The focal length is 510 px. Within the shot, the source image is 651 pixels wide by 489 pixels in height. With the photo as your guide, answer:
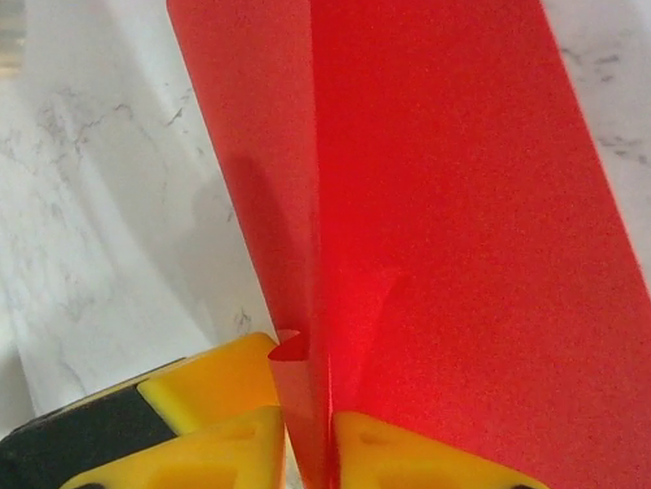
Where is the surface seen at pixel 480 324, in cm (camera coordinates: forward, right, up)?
(9.4, 2.8, -1.5)

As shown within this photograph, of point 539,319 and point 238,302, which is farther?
point 238,302

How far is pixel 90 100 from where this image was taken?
0.704 ft

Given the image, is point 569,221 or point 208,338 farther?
point 208,338

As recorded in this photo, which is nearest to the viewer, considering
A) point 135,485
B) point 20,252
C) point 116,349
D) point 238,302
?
point 135,485

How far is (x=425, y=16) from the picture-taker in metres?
0.09

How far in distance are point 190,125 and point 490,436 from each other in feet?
0.39

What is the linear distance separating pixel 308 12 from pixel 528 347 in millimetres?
79

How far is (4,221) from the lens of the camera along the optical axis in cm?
41.9

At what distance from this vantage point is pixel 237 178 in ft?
0.47

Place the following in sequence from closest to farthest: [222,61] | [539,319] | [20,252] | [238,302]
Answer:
[539,319] < [222,61] < [238,302] < [20,252]

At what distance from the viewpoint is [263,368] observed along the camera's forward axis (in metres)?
0.14

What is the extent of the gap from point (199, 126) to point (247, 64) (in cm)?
3.4

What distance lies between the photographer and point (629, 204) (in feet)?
0.24

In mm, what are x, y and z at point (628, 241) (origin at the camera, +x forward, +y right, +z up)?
(74, 43, 0)

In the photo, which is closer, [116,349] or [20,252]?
[116,349]

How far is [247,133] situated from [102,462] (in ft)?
0.29

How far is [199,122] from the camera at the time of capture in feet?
0.51

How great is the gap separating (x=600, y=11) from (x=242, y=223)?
0.10 meters

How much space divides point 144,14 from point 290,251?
0.10m

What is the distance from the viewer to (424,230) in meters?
0.10

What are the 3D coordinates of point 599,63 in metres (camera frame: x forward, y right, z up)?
(0.072, 0.038, 0.025)

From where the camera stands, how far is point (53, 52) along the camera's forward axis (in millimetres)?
235
